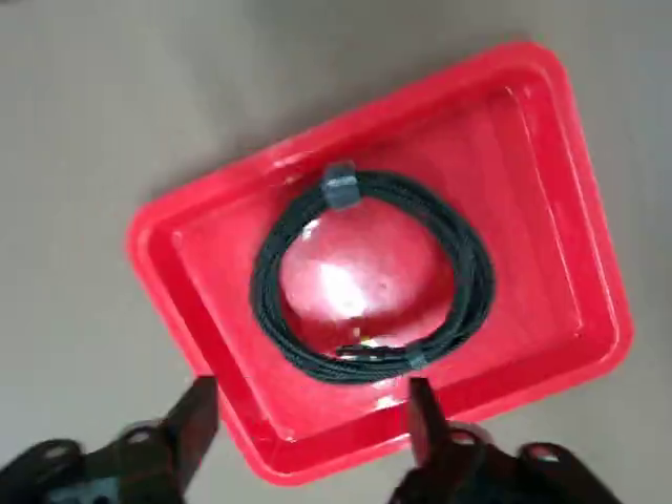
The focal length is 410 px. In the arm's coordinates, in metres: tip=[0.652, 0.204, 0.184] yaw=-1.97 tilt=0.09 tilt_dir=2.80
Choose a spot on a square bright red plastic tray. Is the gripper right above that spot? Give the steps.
Square bright red plastic tray: pixel (525, 210)
Going straight down, the gripper lands at: (330, 271)
Gap right in the picture ≈ 0.155 m
Gap up in the picture ≈ 0.049 m
Picture right, in the arm's axes = (cos(yaw), sin(yaw)) = (cos(-1.97), sin(-1.97)) = (-0.389, -0.921)
Picture up, in the arm's axes = (-sin(yaw), cos(yaw)) = (0.921, -0.389)
Move = gap right × picture right + gap up × picture up = 0.155 × (-0.389, -0.921) + 0.049 × (0.921, -0.389) = (-0.015, -0.162) m
Target = tip + move = (0.652, 0.204) + (-0.015, -0.162) = (0.637, 0.042) m
Distance to move = √((-0.015)² + (-0.162)²) = 0.163 m
Lined up (within 0.02 m)? 0.163 ≥ 0.02, so no
